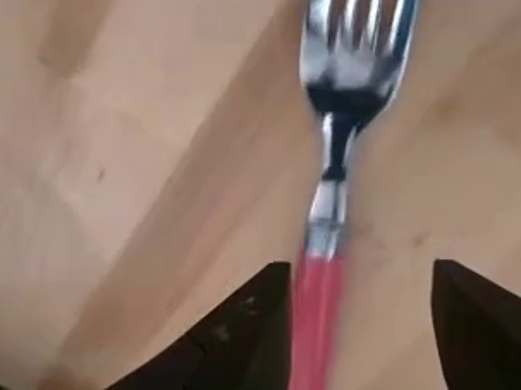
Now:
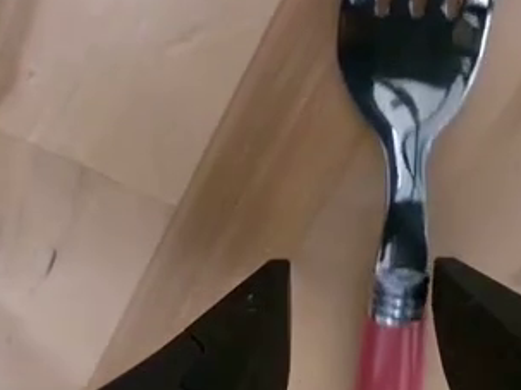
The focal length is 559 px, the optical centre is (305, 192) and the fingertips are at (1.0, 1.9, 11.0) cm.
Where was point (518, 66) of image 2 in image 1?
[428, 93]
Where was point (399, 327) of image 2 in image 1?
[323, 260]
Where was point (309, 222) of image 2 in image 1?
[270, 177]
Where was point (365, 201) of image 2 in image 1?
[308, 167]
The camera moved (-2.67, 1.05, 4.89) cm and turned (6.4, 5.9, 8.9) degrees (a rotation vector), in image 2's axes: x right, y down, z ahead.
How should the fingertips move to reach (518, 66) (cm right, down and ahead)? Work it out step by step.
Match in image 1: (428, 93)
Lens distortion: small
Without the rotation = (428, 93) rotated by (-6.4, -5.9, -8.9) degrees = (356, 144)
Disparity in x = 356 - 518 = -162 px
Pixels from centre = 356 - 305 = 51 px
Depth = (focal length * move right - pixels from centre * move ahead) / disparity = (559 * (-2.67) - 51 * 4.89) / (-162) = (-1492.53 - 249.39) / (-162) = -1741.92 / (-162) = 10.8 cm
Right of the camera = (x - centre x) * depth / focal length = (518 - 305) * 10.8 / 559 = 4.1 cm
Down from the camera = (y - centre y) * depth / focal length = (66 - 192) * 10.8 / 559 = -2.4 cm
From the fingertips = (right, down, depth) - fingertips = (4.1, -2.4, 10.8) - (1.0, 1.9, 11.0) = (3.1, -4.3, -0.2) cm
If I closed now, would that point be between the fingertips? no
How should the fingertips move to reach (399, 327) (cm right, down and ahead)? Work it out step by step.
Match in image 1: (323, 260)
Lens distortion: small
Without the rotation = (323, 260) rotated by (-6.4, -5.9, -8.9) degrees = (281, 325)
Disparity in x = 281 - 399 = -118 px
Pixels from centre = 281 - 305 = -24 px
Depth = (focal length * move right - pixels from centre * move ahead) / disparity = (559 * (-2.67) - (-24) * 4.89) / (-118) = (-1492.53 - (-117.36)) / (-118) = -1375.17 / (-118) = 11.7 cm
Right of the camera = (x - centre x) * depth / focal length = (399 - 305) * 11.7 / 559 = 2.0 cm
Down from the camera = (y - centre y) * depth / focal length = (327 - 192) * 11.7 / 559 = 2.8 cm
From the fingertips = (right, down, depth) - fingertips = (2.0, 2.8, 11.7) - (1.0, 1.9, 11.0) = (1.0, 0.9, 0.7) cm
If I closed now, would that point be between the fingertips? maybe
